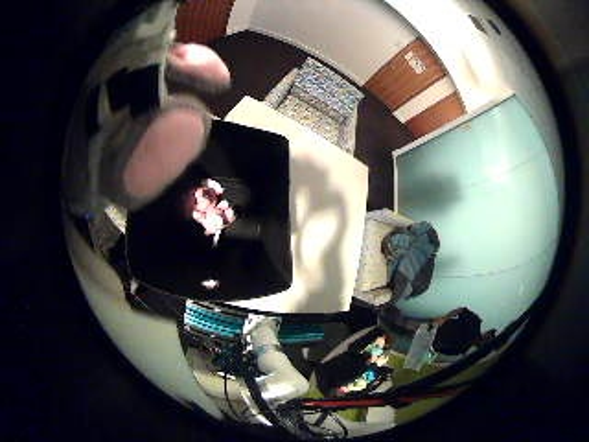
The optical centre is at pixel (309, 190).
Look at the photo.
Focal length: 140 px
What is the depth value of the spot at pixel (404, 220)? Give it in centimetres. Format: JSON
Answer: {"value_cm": 120.1}
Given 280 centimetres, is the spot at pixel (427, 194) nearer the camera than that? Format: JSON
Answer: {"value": true}
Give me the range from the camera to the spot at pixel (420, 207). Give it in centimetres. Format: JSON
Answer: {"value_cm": 182.5}
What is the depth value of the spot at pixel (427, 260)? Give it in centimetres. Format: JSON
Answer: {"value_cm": 98.3}
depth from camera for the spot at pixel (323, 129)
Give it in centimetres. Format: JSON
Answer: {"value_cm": 120.0}
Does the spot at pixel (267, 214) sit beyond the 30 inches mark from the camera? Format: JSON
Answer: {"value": false}
